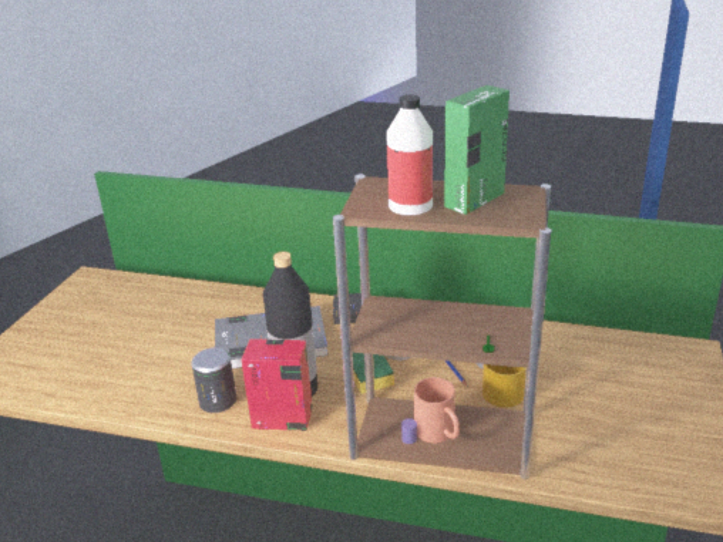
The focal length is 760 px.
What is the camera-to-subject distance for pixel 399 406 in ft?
4.878

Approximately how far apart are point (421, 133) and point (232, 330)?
2.634 feet

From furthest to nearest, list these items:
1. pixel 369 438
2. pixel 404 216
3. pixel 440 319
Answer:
1. pixel 369 438
2. pixel 440 319
3. pixel 404 216

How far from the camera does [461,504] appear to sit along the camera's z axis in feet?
7.596

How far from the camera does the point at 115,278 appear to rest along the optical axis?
6.502 feet

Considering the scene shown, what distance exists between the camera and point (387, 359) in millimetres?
1637

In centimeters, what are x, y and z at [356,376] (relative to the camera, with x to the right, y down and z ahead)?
(-0.9, 21.2, 155.0)

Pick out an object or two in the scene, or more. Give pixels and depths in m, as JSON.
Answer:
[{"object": "bottle", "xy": [410, 160], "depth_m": 1.097}, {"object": "can", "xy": [214, 380], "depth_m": 1.472}, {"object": "box", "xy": [278, 384], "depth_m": 1.409}, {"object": "mug", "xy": [503, 386], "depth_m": 1.460}]

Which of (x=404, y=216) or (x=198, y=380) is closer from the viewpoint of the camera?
(x=404, y=216)

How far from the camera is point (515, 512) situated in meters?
2.271

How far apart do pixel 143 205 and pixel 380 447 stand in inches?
41.08

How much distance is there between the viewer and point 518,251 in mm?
1823

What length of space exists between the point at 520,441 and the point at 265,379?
47.9 centimetres

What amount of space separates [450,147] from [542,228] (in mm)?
179

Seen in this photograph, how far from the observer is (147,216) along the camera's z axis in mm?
2087

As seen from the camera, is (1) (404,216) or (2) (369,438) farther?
(2) (369,438)

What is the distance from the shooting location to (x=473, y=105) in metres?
1.053

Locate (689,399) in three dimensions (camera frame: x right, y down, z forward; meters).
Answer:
(0.649, 0.254, 1.478)
